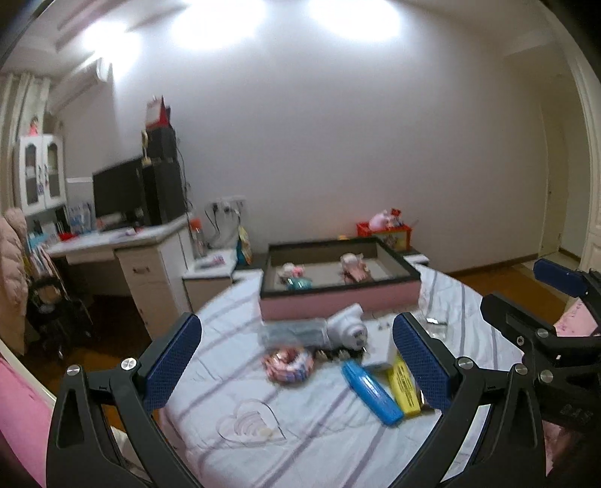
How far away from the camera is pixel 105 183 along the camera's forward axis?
47.18 inches

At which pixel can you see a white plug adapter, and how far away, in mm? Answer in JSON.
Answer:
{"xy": [348, 332], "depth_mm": 274}

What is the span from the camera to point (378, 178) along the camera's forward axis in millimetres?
1469

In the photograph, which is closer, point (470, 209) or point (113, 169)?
point (113, 169)

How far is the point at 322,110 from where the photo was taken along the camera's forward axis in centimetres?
130.8

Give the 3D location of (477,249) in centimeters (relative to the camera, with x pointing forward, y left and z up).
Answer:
(167.9, -172.3, -2.8)

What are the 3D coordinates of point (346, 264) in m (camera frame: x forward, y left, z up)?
(0.486, -0.112, -0.037)

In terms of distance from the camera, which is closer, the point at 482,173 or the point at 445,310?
the point at 445,310

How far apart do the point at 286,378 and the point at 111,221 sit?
73.66 inches

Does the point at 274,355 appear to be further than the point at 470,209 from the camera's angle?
No

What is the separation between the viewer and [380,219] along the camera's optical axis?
1.387m

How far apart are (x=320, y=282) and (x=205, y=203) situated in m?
1.241

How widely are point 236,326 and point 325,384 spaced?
180 millimetres

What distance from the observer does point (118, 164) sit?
117.2 centimetres

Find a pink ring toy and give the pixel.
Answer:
[289,364]

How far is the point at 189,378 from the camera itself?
0.808 feet

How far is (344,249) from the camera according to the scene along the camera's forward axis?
578 mm

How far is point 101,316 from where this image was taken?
4.838 feet

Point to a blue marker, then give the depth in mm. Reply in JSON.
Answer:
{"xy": [370, 392], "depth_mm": 205}

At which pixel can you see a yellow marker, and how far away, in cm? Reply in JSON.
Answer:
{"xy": [406, 387], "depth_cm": 20.4}

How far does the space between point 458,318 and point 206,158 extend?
153.7cm
